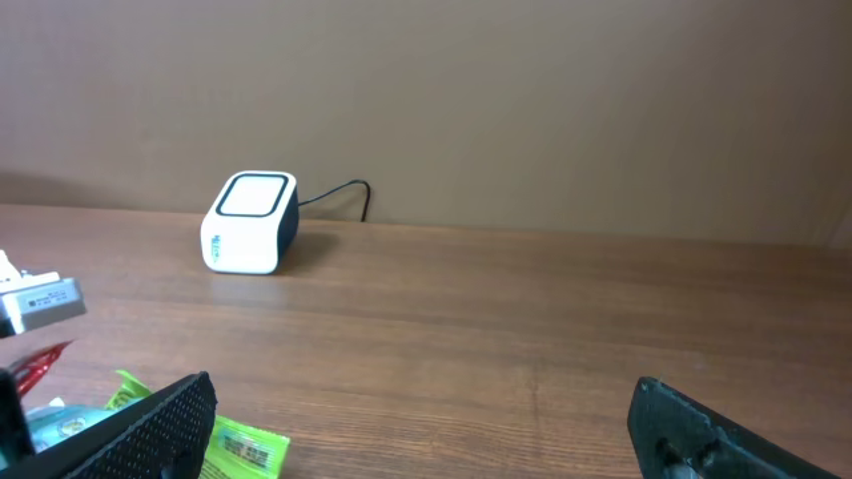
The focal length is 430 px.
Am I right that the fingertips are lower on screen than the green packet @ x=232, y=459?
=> no
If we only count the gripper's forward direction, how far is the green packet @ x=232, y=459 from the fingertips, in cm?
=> 10.9 cm
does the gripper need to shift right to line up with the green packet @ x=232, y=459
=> no
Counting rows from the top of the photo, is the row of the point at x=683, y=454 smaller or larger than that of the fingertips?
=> larger
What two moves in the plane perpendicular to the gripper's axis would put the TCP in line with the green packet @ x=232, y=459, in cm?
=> left: 11.7 cm / down: 16.1 cm
